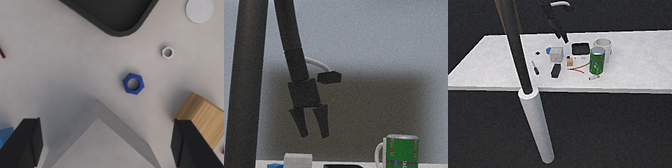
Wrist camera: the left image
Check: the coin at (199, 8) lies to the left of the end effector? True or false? False.
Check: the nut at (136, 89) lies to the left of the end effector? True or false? False.
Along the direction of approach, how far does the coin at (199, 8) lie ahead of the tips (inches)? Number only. 4.9
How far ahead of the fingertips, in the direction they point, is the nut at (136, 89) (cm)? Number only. 9.2
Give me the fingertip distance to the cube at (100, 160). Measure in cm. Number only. 5.3
